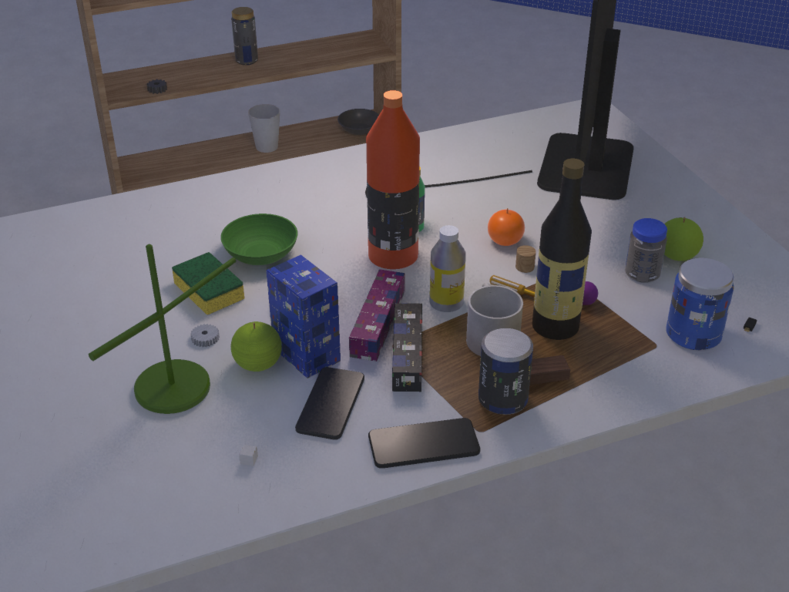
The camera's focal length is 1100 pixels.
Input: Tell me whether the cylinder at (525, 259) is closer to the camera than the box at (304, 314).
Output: no
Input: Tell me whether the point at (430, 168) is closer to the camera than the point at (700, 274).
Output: no
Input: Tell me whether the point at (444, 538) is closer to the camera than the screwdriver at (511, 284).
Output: no
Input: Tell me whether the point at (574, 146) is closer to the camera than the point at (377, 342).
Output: no
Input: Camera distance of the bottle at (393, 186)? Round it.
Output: 1.8m
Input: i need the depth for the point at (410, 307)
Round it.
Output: 1.8m
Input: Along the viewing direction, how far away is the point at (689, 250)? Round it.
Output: 1.9m
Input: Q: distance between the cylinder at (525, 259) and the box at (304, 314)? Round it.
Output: 0.5m
